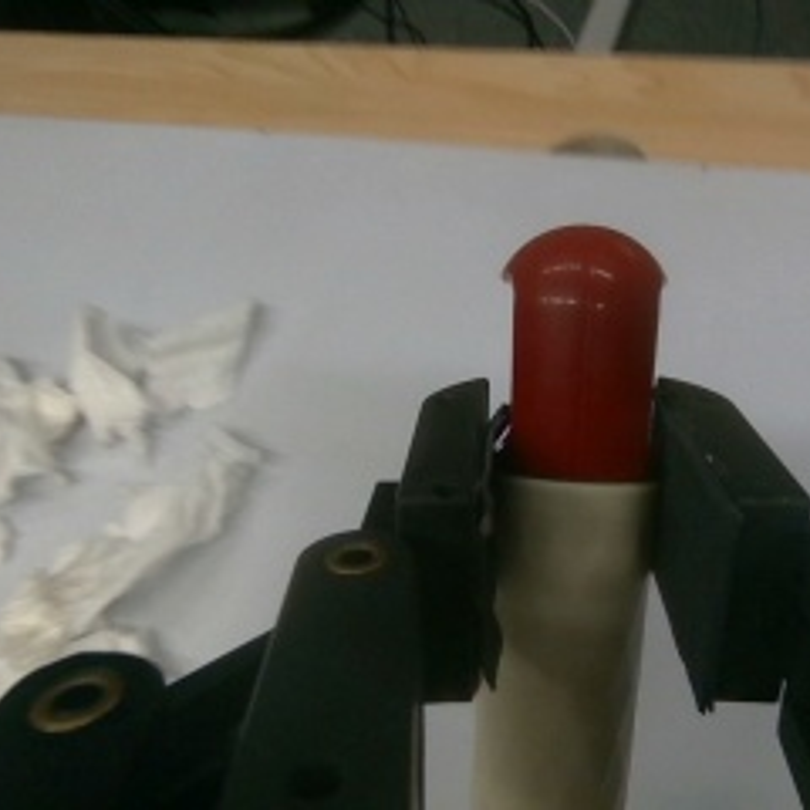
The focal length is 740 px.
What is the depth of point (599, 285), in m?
0.084
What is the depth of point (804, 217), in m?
0.272
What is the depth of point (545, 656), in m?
0.093
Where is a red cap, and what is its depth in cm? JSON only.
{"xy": [585, 278], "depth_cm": 8.4}
